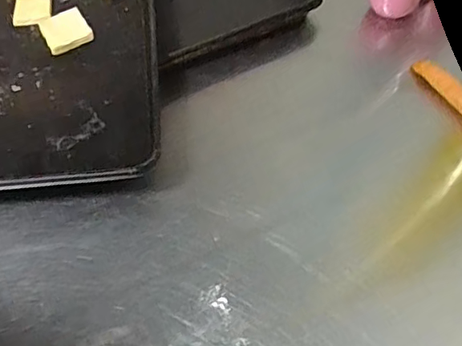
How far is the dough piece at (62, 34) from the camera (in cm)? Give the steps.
Edges: (44, 40), (87, 22)
Real size ≈ 5.5 cm
Size in the image = √((87 - 44)² + (40 - 22)²) = 47 px
Focal length ≈ 540 px
Distance from the camera = focal length · real size / size in the image = 540 · 5.5 / 47 = 63.2 cm
